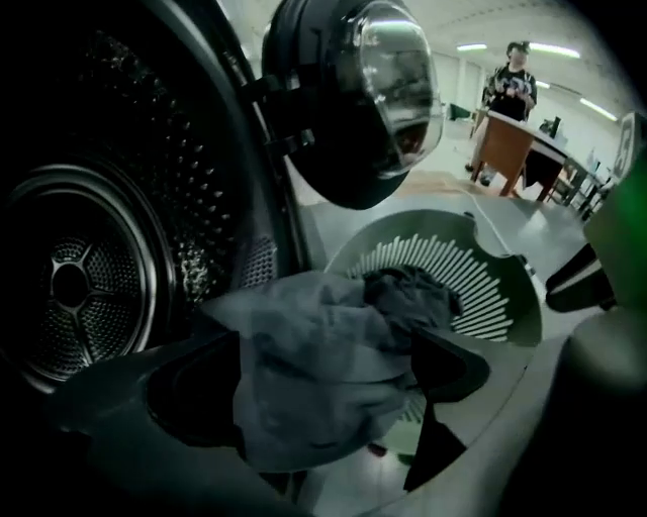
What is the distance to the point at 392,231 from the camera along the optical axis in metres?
0.27

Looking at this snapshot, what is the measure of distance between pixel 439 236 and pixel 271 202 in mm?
307

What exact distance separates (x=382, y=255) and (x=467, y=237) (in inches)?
6.89

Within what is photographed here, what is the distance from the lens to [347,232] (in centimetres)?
59.8

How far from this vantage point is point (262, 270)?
0.567ft

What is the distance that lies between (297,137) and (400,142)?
0.14m

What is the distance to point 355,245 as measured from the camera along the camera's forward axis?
23.8 cm

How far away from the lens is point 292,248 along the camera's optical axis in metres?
0.21

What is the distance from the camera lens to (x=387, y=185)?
1.040 ft

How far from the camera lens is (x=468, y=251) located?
242 mm

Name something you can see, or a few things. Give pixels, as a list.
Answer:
- drum (71, 288)
- person (515, 86)
- wooden table (511, 142)

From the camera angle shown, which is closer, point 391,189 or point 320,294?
point 320,294

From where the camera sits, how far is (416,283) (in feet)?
0.99

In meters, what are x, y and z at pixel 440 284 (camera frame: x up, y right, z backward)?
(-0.063, 0.267, -0.313)

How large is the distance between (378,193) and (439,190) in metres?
0.88

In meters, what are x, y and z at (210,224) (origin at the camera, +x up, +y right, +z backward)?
(0.072, -0.254, -0.284)

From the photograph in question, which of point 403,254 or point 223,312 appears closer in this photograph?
point 223,312

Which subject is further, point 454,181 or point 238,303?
point 454,181
